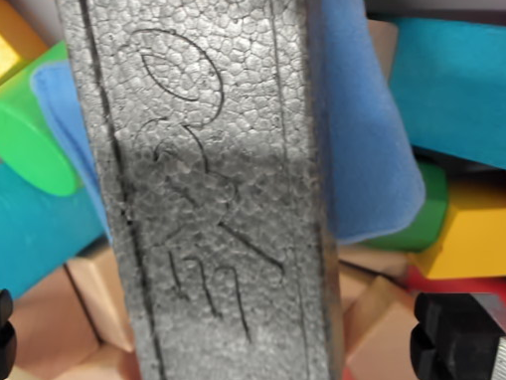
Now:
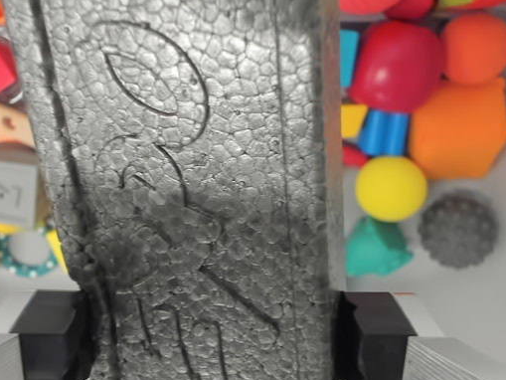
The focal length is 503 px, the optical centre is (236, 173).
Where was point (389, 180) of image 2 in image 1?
out of view
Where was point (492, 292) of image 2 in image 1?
out of view
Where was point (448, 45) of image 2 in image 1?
out of view
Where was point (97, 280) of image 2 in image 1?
moved
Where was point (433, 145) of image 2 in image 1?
out of view
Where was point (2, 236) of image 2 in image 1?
out of view
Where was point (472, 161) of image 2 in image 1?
out of view
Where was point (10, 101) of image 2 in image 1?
out of view
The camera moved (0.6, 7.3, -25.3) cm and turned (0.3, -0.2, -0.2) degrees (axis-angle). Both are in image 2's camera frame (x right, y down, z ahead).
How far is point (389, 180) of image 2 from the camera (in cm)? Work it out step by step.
Match in image 1: out of view, so can't triangulate
Depth ≈ 44.7 cm
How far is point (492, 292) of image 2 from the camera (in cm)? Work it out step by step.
Match in image 1: out of view, so can't triangulate
Depth ≈ 50.7 cm
